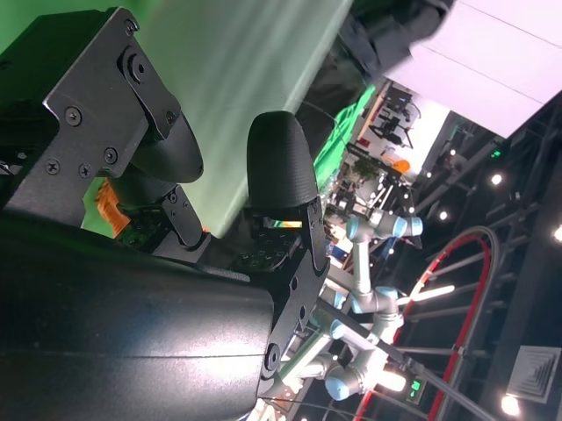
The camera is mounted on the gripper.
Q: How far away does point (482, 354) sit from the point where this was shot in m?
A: 3.23 m
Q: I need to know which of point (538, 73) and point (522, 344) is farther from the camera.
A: point (522, 344)
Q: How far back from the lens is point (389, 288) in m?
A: 1.71 m
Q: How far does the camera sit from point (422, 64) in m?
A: 2.48 m
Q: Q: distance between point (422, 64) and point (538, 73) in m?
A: 0.72 m
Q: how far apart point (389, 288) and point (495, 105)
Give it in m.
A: 1.69 m
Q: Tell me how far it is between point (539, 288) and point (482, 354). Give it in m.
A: 0.83 m
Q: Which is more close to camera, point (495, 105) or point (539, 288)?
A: point (495, 105)
